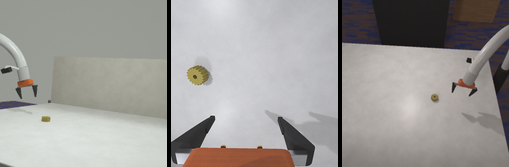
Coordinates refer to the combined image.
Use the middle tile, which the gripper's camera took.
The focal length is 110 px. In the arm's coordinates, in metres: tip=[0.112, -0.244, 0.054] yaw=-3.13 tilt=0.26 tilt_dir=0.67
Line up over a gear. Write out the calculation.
Gear: at (199, 74)
Where the gripper would land: (258, 88)
Error right in the picture ≈ -0.134 m
Error up in the picture ≈ 0.032 m
Picture right, in the arm's axes = (cos(yaw), sin(yaw)) = (cos(-3.13), sin(-3.13)) = (-1.000, -0.012)
Picture up, in the arm's axes = (-sin(yaw), cos(yaw)) = (0.012, -1.000)
Move = error right × picture right + error up × picture up = -0.134 × (-1.000, -0.012) + 0.032 × (0.012, -1.000) = (0.134, -0.030) m
Target = tip + move = (0.112, -0.244) + (0.134, -0.030) = (0.246, -0.274) m
Distance to move = √(0.134² + (-0.030)²) = 0.137 m
Already lined up (within 0.02 m)? 0.137 ≥ 0.02, so no
